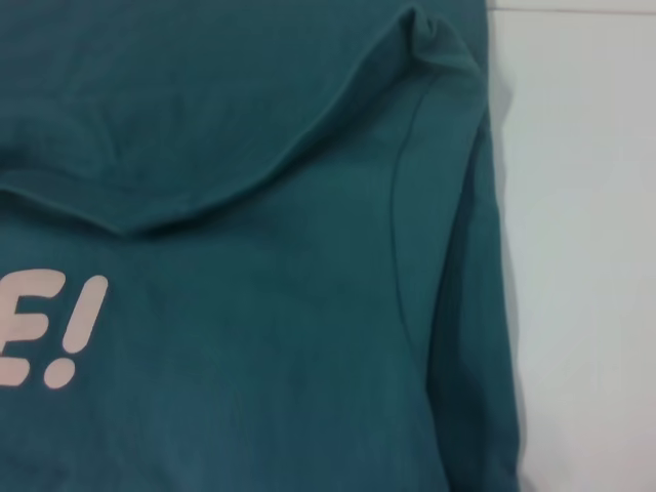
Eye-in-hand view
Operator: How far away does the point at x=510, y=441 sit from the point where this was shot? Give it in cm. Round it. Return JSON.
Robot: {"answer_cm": 23}
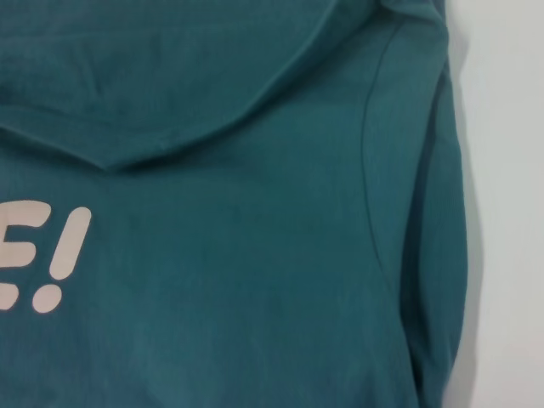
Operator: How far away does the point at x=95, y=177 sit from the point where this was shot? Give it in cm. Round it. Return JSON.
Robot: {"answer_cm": 26}
